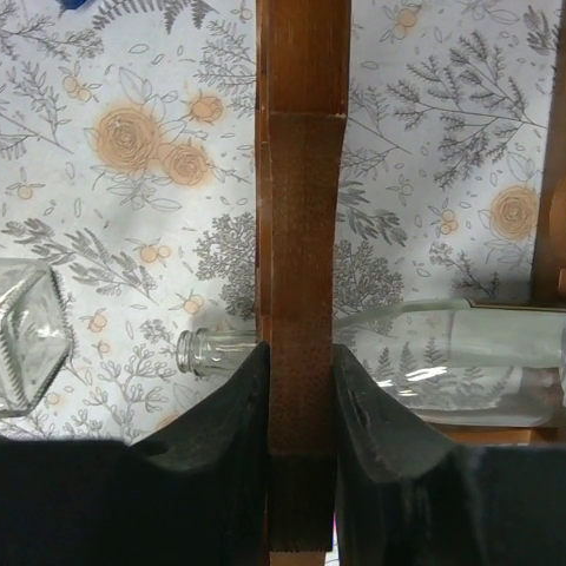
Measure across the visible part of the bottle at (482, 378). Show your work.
Actual size: about 8.4 cm
Endpoints: (481, 424), (485, 301)
Size in pixels = sqrt((485 - 481)^2 + (424 - 301)^2) = 123 px
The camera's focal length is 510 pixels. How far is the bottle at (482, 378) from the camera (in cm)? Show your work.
Distance from the camera = focal length * actual size / size in pixels = 510 * 8.4 / 123 = 34.8 cm
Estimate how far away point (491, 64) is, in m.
0.35
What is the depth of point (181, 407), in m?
0.38
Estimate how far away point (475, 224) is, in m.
0.38
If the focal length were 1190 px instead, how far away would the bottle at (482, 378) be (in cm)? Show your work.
Distance from the camera = focal length * actual size / size in pixels = 1190 * 8.4 / 123 = 81.3 cm
